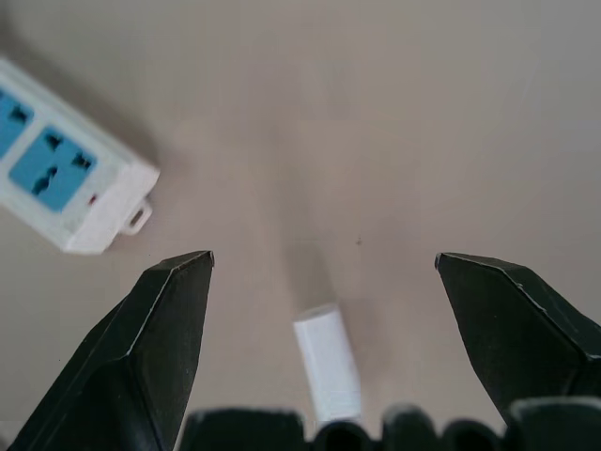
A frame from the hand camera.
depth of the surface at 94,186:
18.5 centimetres.
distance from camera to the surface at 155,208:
21.9 centimetres.
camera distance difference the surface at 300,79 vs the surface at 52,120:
3.2 centimetres.
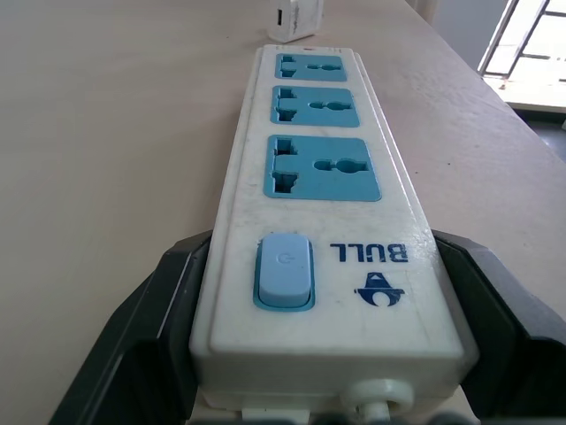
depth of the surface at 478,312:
6.7 centimetres.
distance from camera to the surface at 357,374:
6.9 centimetres.
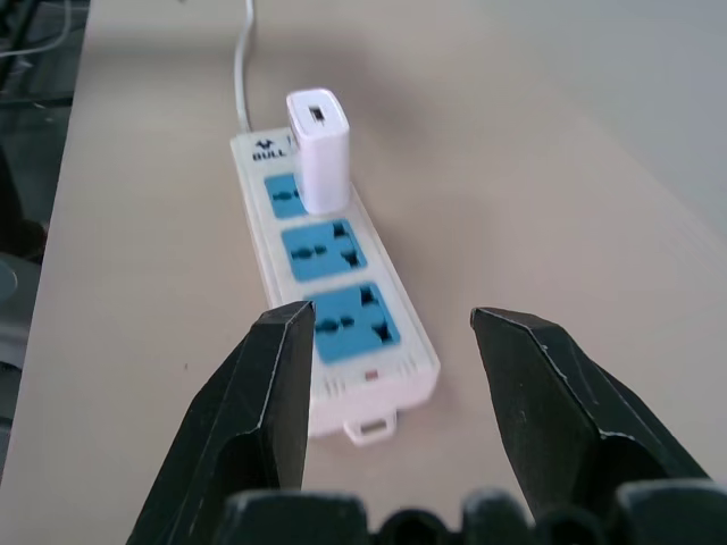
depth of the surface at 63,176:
29.3 centimetres.
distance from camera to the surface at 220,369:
6.9 centimetres.
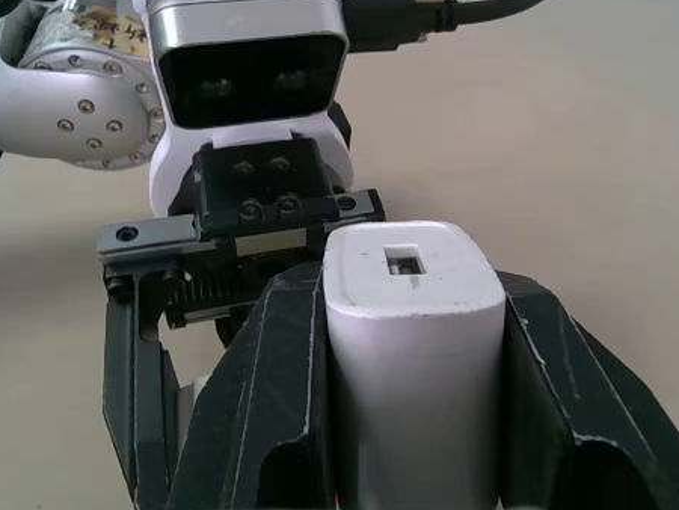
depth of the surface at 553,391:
6.2 centimetres.
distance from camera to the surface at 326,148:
18.1 centimetres.
